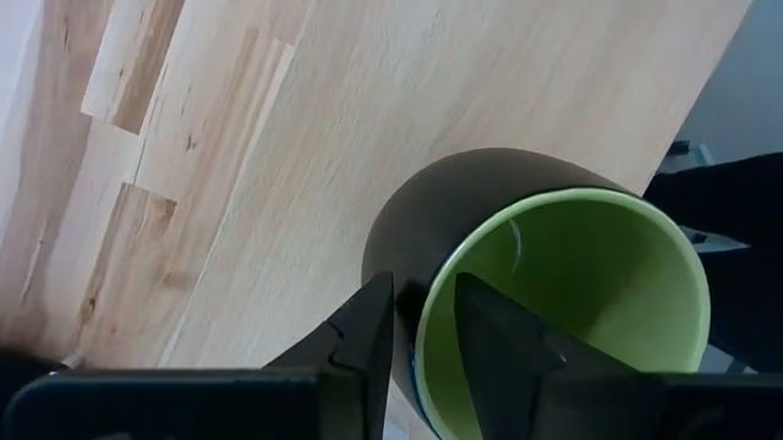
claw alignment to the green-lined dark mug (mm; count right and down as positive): (+16, -26)
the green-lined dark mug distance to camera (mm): 92
